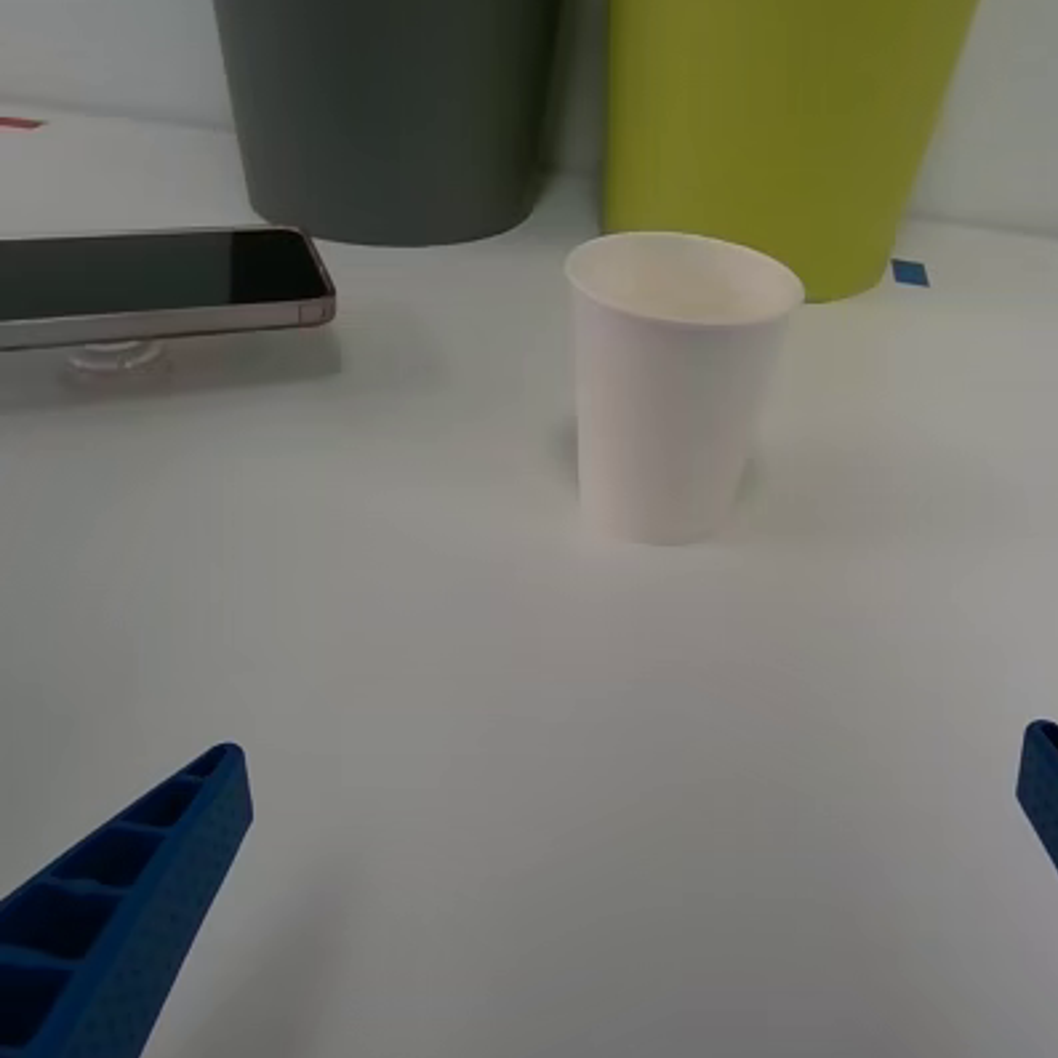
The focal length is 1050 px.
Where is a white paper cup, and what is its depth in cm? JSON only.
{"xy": [680, 385], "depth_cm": 29.5}
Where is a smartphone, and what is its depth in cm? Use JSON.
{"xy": [147, 278], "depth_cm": 37.8}
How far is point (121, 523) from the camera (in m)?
0.318
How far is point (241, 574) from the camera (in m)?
0.304
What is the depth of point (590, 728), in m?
0.267
